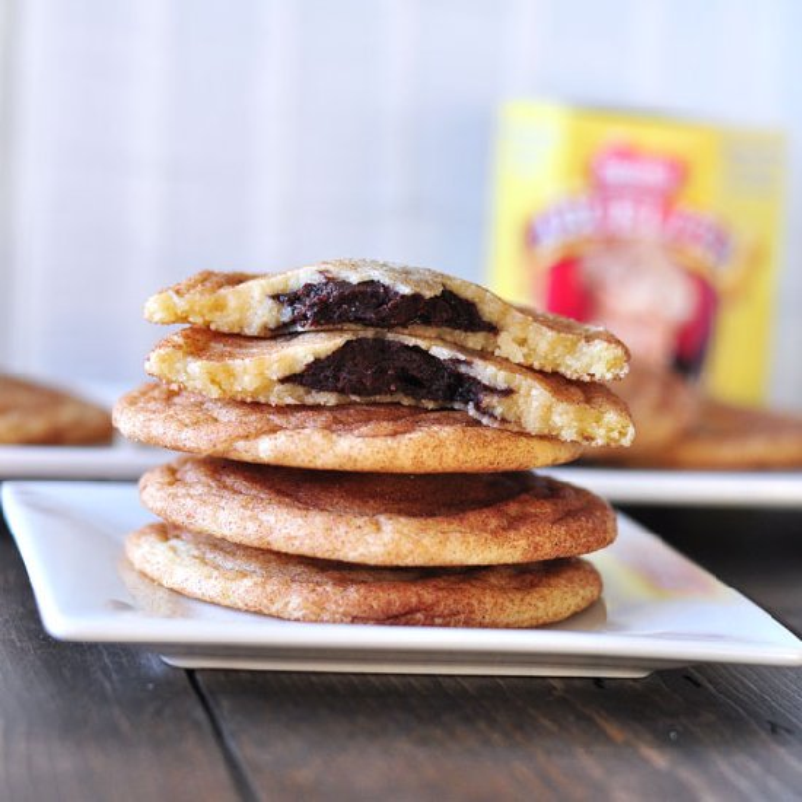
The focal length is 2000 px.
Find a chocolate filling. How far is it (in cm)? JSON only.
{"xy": [394, 374], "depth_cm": 34.2}
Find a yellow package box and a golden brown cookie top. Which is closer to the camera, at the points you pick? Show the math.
Yellow package box: at (645, 235), depth ≈ 73.8 cm
Golden brown cookie top: at (362, 585), depth ≈ 33.1 cm
Comparison: 33.1 < 73.8
Closer to the camera: golden brown cookie top
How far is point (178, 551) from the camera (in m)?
0.348
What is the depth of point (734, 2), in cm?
81.5
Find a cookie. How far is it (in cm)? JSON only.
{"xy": [391, 381], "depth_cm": 34.2}
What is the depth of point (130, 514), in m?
0.398
